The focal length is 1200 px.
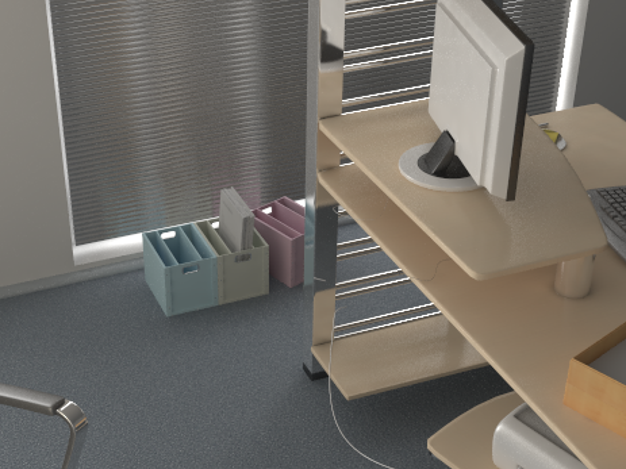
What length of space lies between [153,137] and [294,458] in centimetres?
131

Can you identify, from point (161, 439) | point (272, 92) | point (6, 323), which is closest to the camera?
point (161, 439)

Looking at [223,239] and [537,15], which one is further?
[537,15]

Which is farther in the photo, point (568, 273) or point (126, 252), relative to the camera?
point (126, 252)

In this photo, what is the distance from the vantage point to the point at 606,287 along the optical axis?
9.34 feet

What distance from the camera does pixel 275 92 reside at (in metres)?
4.24

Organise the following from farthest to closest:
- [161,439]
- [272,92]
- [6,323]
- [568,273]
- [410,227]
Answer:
1. [272,92]
2. [6,323]
3. [161,439]
4. [410,227]
5. [568,273]

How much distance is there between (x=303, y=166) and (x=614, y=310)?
6.15 ft

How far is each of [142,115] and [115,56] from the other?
0.24 meters

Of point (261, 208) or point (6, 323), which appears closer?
point (6, 323)

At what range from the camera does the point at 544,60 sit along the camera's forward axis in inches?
184

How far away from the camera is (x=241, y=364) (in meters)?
3.77

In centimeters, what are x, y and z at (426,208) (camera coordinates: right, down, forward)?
(26, -6, 283)

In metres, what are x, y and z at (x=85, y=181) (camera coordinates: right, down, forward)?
(-0.78, -0.18, 4.09)

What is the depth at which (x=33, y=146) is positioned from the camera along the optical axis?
3.87 metres

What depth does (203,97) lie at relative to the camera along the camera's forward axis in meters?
4.14

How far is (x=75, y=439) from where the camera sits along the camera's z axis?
235 cm

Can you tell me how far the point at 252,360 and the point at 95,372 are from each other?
19.6 inches

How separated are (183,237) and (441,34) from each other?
143 centimetres

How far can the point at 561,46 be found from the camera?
4.67 metres

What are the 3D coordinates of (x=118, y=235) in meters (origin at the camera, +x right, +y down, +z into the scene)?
(-0.70, 0.00, 4.25)

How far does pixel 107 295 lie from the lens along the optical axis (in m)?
4.09

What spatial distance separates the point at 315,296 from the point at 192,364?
0.50 m
